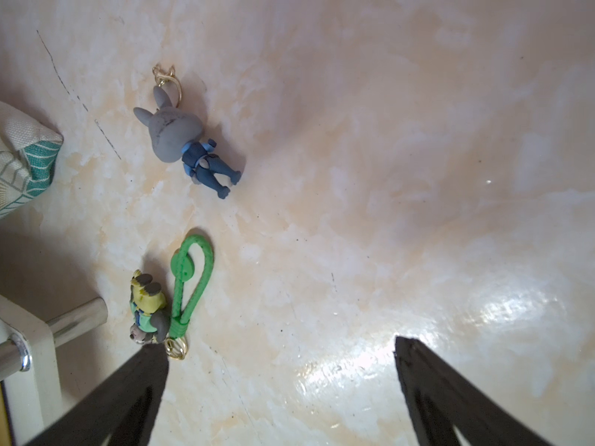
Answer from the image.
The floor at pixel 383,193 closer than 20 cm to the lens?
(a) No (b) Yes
b
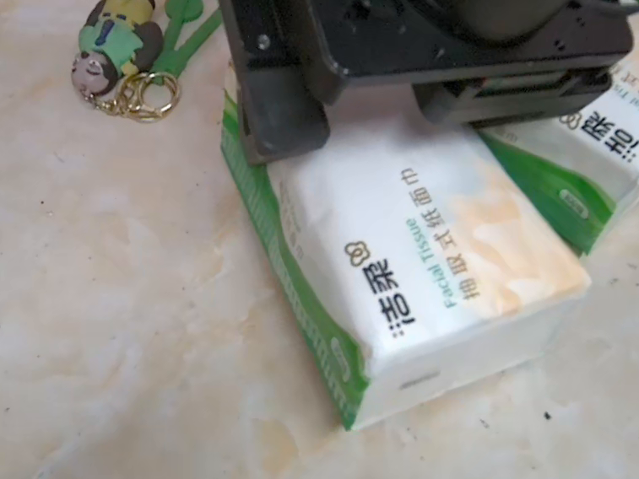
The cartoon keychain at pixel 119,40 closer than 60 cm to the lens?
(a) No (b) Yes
b
